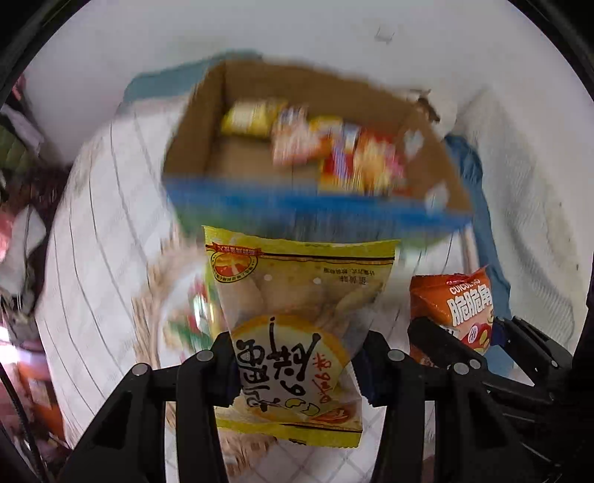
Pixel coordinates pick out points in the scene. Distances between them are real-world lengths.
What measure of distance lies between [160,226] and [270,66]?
0.268 metres

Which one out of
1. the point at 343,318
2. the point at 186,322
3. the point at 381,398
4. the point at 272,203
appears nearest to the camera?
the point at 381,398

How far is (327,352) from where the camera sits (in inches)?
3.49

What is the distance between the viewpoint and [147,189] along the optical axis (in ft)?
0.826

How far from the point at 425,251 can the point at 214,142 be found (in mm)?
350

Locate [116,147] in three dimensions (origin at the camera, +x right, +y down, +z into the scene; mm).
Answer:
(-301, -176, 263)

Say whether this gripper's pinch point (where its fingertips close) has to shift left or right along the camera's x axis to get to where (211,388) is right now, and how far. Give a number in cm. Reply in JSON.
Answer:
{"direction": "left", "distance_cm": 3.1}

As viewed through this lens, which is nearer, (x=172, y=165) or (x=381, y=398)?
(x=381, y=398)

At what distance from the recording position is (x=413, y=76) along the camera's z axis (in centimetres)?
77.4

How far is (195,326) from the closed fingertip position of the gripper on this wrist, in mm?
158

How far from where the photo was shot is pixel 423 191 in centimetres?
28.4

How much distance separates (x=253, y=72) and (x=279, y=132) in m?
0.107

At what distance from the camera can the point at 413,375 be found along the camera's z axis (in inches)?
2.54

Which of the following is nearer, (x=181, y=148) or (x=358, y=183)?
(x=181, y=148)

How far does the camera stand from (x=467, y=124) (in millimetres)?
891

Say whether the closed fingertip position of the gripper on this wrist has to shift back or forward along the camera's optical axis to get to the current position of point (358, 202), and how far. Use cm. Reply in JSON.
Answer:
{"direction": "forward", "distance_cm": 4.5}

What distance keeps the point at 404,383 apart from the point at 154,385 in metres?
0.091

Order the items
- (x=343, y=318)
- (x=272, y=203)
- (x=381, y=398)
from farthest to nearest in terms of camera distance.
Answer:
(x=272, y=203) → (x=343, y=318) → (x=381, y=398)

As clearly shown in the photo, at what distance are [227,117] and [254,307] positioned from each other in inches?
11.40

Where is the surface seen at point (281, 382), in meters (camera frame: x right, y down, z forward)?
(-0.007, 0.058, 0.090)

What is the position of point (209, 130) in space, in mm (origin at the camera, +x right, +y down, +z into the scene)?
(-118, -164, 261)

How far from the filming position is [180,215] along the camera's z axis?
0.629ft

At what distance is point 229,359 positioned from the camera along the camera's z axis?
0.087 meters

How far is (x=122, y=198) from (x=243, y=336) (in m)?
0.288

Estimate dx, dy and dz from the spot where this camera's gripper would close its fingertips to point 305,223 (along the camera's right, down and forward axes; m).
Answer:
(0.009, -0.062, 0.081)

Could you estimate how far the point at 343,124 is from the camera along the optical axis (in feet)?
1.098
